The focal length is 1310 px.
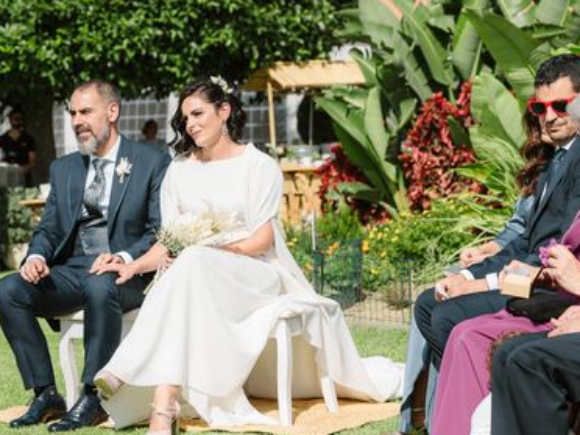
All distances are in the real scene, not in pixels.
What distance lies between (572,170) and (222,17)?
1520 cm

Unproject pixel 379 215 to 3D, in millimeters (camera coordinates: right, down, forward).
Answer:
(965, -18, 14248)

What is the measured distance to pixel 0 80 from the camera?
68.2 ft

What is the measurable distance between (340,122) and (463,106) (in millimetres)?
1432

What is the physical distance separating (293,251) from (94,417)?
6.14 meters

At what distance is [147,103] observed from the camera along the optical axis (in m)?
37.5

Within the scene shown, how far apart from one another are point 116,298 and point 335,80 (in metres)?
19.9

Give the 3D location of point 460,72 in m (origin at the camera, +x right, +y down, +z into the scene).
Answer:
(1.72, -1.47, 13.37)

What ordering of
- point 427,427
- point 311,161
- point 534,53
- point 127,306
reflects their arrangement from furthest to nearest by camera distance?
point 311,161 > point 534,53 > point 127,306 > point 427,427

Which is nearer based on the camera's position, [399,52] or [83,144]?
[83,144]

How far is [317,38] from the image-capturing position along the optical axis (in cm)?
2201

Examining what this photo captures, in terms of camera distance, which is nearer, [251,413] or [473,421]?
[473,421]

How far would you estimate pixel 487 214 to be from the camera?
11353 millimetres

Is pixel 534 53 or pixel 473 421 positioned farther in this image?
pixel 534 53

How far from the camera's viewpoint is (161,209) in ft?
26.0

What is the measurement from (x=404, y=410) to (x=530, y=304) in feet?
4.62

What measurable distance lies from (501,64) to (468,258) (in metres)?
5.88

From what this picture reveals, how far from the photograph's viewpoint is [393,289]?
1177cm

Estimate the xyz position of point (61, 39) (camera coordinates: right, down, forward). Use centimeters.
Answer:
(-348, -271, 1982)

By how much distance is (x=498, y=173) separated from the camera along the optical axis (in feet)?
38.3

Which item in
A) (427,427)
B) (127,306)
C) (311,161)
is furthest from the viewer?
(311,161)

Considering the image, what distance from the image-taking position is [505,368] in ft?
15.4

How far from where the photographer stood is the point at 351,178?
14247 millimetres
